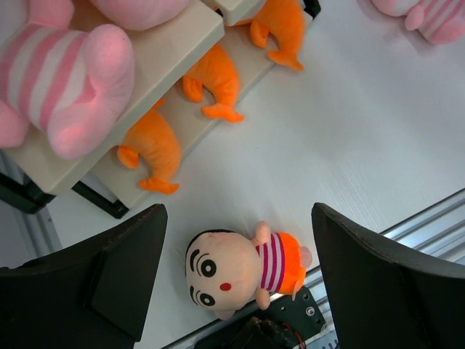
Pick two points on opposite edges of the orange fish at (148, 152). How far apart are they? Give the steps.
Physical size ≈ 8.9 cm
Edge pixels: (123, 163), (178, 141)
Size in pixels = sqrt((178 - 123)^2 + (163 - 141)^2) = 59 px
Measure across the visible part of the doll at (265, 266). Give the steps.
Physical size ≈ 17.3 cm
Edge pixels: (187, 280), (311, 259)
Size in pixels = sqrt((311 - 187)^2 + (280 - 259)^2) = 126 px
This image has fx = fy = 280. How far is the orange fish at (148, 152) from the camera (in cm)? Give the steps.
Depth = focal length * physical size / size in pixels = 280 * 8.9 / 59 = 42.2 cm
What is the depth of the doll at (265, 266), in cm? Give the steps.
Depth = focal length * physical size / size in pixels = 280 * 17.3 / 126 = 38.4 cm
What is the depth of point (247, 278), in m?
0.369
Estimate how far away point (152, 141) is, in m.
0.400
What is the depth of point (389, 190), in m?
0.480
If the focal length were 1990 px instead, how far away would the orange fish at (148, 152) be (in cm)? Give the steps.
Depth = focal length * physical size / size in pixels = 1990 * 8.9 / 59 = 300.2 cm
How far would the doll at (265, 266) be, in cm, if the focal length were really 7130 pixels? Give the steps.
Depth = focal length * physical size / size in pixels = 7130 * 17.3 / 126 = 979.0 cm
